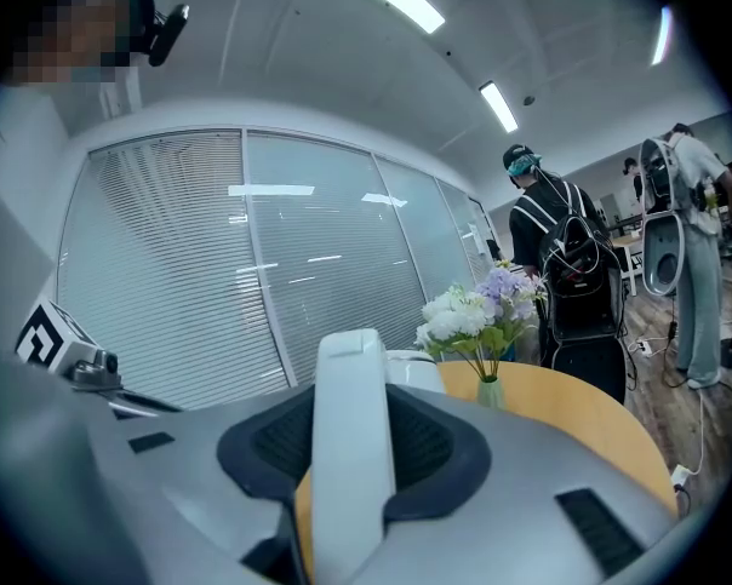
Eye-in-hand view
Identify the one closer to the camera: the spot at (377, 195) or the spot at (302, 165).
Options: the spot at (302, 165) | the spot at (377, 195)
the spot at (302, 165)
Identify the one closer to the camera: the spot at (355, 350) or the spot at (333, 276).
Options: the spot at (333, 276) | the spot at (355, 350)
the spot at (355, 350)
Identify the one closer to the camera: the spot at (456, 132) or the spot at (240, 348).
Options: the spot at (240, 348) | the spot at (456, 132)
the spot at (240, 348)
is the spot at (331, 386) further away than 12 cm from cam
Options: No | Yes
No
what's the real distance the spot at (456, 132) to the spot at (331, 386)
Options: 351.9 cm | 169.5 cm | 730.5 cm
351.9 cm
